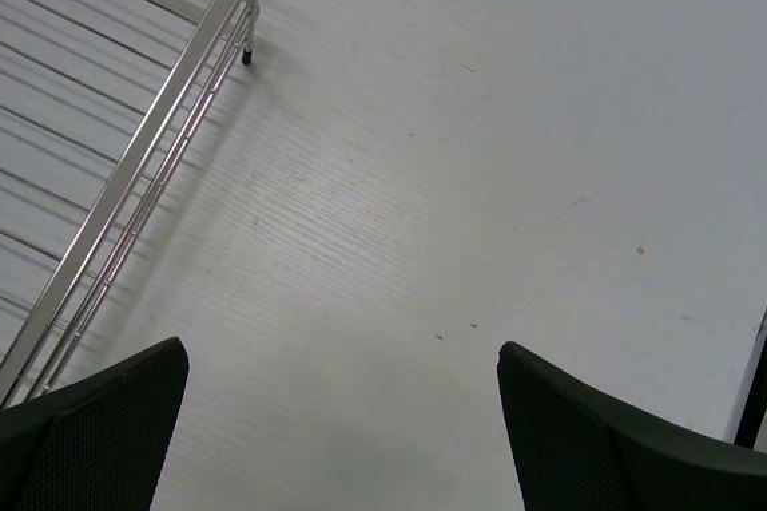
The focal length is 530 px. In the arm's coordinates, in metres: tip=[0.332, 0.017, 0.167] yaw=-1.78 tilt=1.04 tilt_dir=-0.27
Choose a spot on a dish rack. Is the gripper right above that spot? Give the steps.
Dish rack: at (79, 74)
Going straight down, the gripper lands at: (323, 364)
Offset right in the image ≈ -0.148 m
Offset up in the image ≈ 0.168 m
Image right, in the arm's axes = (cos(yaw), sin(yaw)) = (cos(-1.78), sin(-1.78)) = (-0.208, -0.978)
Image up, in the arm's axes = (-sin(yaw), cos(yaw)) = (0.978, -0.208)
Move = offset right × image right + offset up × image up = -0.148 × (-0.208, -0.978) + 0.168 × (0.978, -0.208) = (0.195, 0.110) m
New position = tip + move = (0.332, 0.017) + (0.195, 0.110) = (0.527, 0.127) m
Length of the move = √(0.195² + 0.110²) = 0.224 m
Lined up (within 0.02 m)? 0.224 ≥ 0.02, so no
